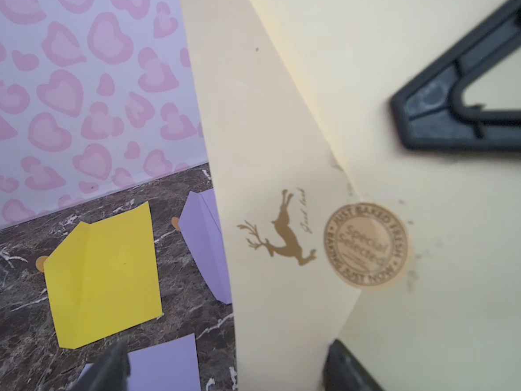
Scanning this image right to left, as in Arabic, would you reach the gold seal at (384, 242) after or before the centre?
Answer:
Before
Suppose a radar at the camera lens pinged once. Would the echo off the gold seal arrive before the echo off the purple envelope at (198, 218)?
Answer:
Yes
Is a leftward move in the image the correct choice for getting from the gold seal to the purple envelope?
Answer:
Yes
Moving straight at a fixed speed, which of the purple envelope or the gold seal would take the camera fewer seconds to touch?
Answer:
The gold seal
